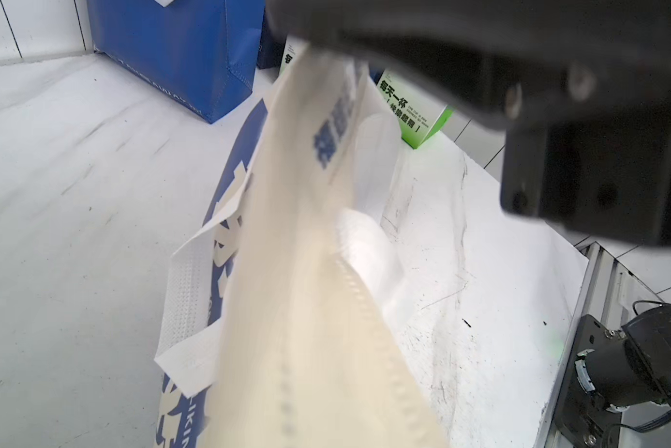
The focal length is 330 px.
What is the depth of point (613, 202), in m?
0.08
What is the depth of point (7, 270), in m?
0.26
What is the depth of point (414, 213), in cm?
48.0
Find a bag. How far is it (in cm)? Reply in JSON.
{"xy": [182, 36], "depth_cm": 37.2}
